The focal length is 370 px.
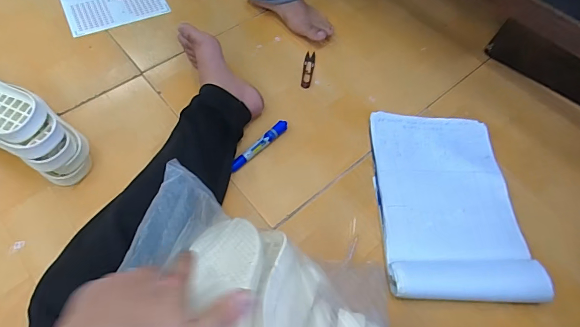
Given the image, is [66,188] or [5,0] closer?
[66,188]

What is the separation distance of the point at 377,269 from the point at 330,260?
7.0 cm

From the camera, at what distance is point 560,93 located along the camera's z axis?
2.560 ft

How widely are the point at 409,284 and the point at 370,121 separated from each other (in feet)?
0.954

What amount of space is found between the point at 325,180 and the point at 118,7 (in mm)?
590

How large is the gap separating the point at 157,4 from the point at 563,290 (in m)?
0.903

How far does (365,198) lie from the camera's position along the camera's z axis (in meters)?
0.626

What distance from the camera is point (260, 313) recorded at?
35.3 cm

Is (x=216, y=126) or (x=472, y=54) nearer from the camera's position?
(x=216, y=126)

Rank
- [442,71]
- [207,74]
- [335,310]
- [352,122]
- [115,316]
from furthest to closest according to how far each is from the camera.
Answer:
1. [442,71]
2. [352,122]
3. [207,74]
4. [335,310]
5. [115,316]

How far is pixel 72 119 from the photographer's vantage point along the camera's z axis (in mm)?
618

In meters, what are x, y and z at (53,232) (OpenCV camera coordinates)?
(-0.359, 0.105, 0.530)

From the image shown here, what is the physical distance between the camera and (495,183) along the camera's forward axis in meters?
0.652

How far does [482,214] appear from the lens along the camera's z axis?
626 millimetres

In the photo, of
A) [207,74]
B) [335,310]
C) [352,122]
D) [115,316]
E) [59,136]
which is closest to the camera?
[115,316]

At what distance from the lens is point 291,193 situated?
618 mm

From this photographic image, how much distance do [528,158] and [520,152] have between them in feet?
0.052

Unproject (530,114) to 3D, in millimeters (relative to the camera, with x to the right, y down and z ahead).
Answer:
(465, -97, 757)

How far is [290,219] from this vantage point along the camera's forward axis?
0.593 m

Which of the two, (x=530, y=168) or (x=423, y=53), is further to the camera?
(x=423, y=53)

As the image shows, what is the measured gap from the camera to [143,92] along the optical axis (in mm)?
673

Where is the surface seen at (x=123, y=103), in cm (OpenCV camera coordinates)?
(-31.4, -11.2, 65.7)

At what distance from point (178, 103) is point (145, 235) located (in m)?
0.329
